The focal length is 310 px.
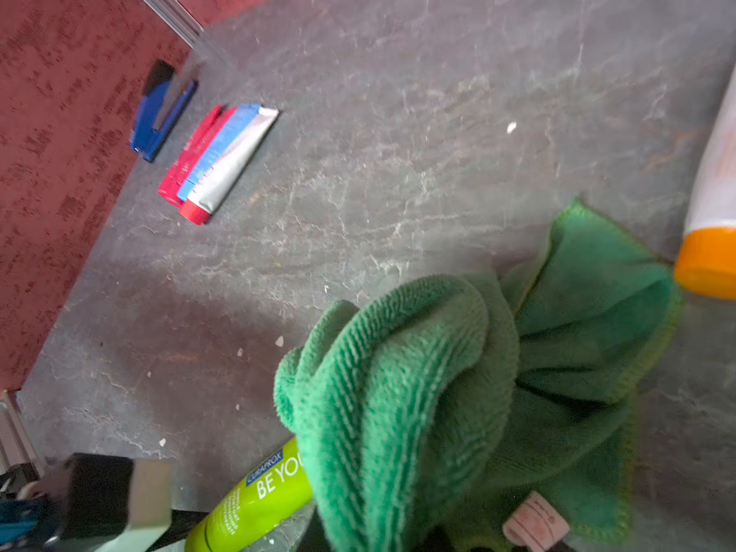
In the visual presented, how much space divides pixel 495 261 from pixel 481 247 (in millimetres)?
13

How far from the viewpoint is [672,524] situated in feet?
0.419

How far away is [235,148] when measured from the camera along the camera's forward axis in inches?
15.05

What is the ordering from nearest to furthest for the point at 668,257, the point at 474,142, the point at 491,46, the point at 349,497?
1. the point at 349,497
2. the point at 668,257
3. the point at 474,142
4. the point at 491,46

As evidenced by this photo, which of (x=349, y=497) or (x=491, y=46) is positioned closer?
(x=349, y=497)

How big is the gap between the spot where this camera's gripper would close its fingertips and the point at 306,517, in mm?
161

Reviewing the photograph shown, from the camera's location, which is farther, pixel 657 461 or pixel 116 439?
pixel 116 439

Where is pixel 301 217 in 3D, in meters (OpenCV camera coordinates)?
(-0.066, -0.055, 0.310)

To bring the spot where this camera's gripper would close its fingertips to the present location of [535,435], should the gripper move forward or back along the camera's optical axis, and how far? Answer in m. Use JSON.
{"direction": "forward", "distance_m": 0.057}

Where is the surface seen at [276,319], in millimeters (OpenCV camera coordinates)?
(-82, 36, 284)

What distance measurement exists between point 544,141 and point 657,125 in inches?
2.29

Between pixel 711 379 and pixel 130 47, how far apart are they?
36.55 inches

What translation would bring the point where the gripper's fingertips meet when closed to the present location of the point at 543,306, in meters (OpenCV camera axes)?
(0.094, -0.034, 0.073)

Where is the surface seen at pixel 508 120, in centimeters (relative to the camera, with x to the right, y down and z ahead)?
(10.5, -10.8, 22.5)

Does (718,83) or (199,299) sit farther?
(199,299)

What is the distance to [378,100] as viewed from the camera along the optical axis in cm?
30.6

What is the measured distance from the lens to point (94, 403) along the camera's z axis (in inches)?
15.64

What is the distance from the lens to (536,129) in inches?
8.33

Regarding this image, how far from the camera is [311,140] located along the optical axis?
13.47 inches

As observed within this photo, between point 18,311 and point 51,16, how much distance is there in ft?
1.568

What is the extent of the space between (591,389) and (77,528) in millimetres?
234

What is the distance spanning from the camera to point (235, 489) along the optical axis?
0.222 meters

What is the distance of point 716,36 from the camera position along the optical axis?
172mm

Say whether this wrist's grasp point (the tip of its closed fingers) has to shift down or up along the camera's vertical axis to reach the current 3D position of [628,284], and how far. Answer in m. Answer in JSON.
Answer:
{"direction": "up", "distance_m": 0.045}

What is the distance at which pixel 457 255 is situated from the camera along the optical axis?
0.702 ft

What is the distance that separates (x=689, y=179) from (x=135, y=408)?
50.3 cm

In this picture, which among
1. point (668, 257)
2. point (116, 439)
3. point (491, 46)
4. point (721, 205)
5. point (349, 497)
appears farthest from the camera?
point (116, 439)
